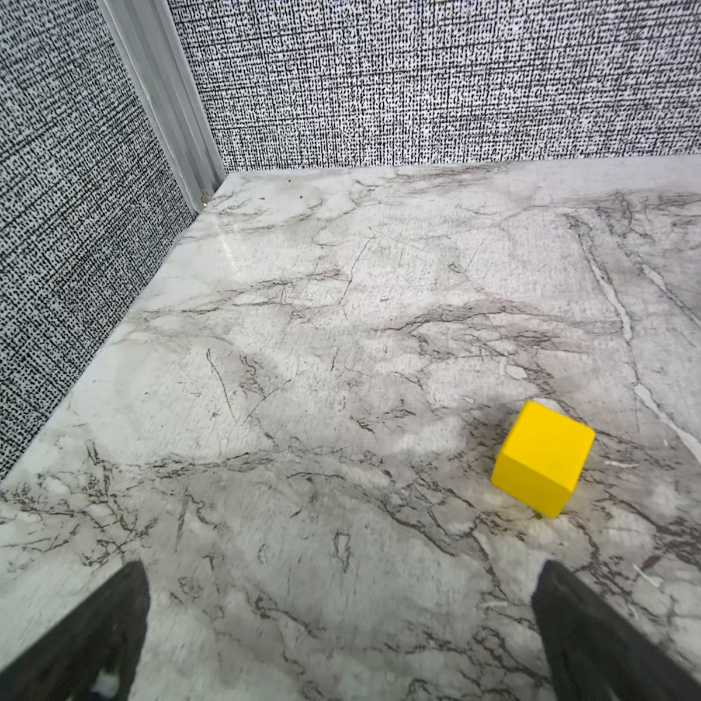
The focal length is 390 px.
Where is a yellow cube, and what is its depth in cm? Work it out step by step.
Pixel: (545, 448)
Endpoints: (522, 500), (564, 416)
Size in the image = √((564 - 522)² + (500 - 416)²) = 94 px
Actual size ≈ 3.9 cm
Depth = focal length · actual size / size in the image = 390 · 3.9 / 94 = 16.2 cm
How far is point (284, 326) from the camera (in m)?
0.267
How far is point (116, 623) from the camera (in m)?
0.082
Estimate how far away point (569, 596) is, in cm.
8.0
